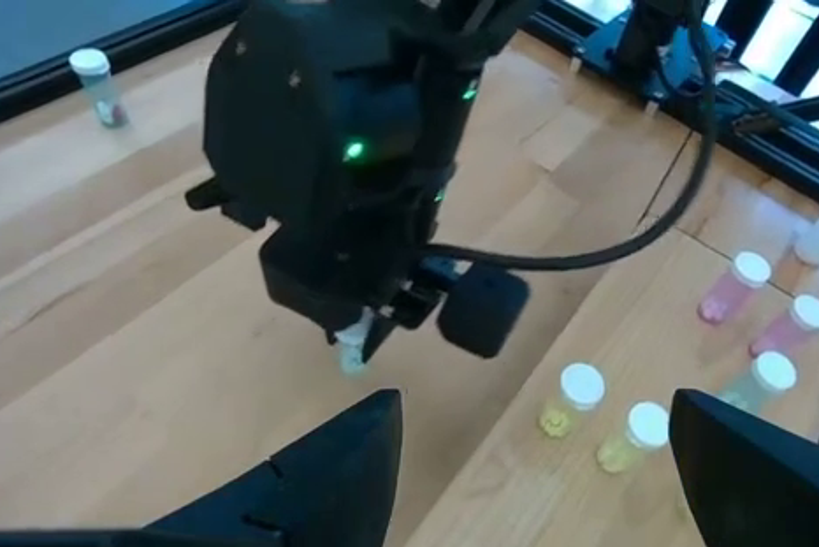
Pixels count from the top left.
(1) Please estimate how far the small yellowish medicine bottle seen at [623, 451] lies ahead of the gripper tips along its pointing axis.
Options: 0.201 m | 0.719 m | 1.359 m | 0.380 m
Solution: 0.201 m
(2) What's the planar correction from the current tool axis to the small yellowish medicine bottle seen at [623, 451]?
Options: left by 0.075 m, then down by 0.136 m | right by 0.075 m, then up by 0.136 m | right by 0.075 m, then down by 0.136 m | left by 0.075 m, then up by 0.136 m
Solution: right by 0.075 m, then down by 0.136 m
